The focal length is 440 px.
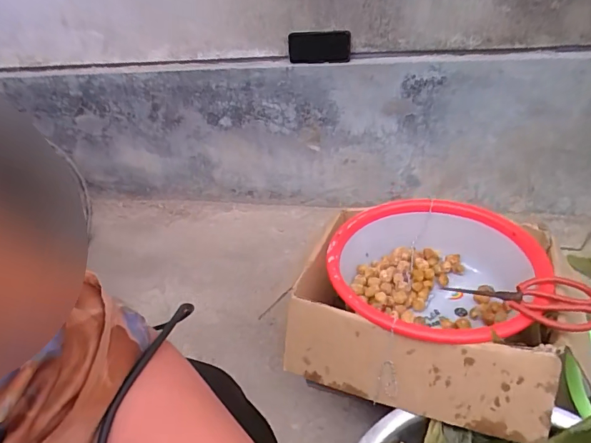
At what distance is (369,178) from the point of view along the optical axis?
4.342ft

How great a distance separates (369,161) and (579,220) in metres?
0.62

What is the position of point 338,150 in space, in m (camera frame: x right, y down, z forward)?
(0.126, -0.209, 1.296)

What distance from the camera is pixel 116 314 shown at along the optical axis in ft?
0.83

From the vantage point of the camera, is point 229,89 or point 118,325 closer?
point 118,325

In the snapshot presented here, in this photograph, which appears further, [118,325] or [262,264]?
[262,264]

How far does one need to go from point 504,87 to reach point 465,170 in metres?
0.23

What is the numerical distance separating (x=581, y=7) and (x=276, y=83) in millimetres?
768

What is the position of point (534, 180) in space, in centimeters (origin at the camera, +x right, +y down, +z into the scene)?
(65.8, -11.3, 120.9)

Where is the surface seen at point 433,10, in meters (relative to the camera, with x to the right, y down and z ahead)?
(0.353, -0.540, 1.126)

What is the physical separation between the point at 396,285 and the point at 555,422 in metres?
0.33

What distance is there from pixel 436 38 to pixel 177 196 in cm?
93.6

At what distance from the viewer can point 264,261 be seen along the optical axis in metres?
1.26

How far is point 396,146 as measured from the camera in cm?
125.8

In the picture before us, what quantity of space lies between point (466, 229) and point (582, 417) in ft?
1.23

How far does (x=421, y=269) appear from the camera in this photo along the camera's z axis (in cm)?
89.3

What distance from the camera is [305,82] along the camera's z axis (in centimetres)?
118.4

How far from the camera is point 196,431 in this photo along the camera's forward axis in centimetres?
24.8

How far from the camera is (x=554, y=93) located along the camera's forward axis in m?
1.13

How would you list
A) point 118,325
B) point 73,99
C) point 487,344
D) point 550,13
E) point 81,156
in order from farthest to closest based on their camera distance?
point 81,156
point 73,99
point 550,13
point 487,344
point 118,325

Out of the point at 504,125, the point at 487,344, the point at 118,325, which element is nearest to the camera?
the point at 118,325

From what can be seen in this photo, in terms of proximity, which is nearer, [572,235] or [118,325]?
[118,325]

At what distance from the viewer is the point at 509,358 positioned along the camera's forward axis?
0.62m
